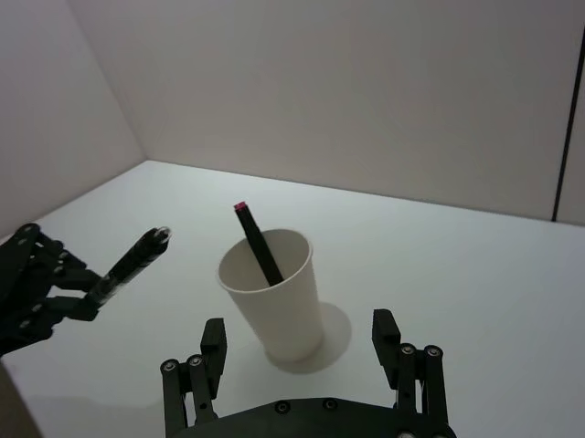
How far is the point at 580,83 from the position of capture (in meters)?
0.341

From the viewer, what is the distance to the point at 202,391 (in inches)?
5.67

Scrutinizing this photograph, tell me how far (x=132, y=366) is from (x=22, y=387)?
150 mm

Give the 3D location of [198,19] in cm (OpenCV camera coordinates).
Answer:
(-15.3, -33.5, 59.7)

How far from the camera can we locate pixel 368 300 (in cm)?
41.4

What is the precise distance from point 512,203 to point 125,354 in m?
0.517

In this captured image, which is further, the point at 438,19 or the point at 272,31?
the point at 272,31

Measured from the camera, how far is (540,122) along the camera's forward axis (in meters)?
0.380

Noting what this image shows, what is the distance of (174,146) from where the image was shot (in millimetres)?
901

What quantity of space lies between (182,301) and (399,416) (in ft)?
1.406

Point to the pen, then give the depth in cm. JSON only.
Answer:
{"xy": [137, 255], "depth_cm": 16.8}

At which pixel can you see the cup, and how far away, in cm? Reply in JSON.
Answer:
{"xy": [274, 293], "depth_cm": 29.1}

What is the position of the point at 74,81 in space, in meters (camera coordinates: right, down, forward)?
(-0.498, -0.319, 0.823)

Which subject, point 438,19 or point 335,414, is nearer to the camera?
point 335,414

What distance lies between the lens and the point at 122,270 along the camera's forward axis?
0.590 ft

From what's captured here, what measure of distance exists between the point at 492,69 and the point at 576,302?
0.252 meters

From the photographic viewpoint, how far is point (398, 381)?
0.148 meters

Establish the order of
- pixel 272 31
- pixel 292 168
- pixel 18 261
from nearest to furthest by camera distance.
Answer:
pixel 18 261 < pixel 272 31 < pixel 292 168

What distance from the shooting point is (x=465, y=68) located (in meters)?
0.397
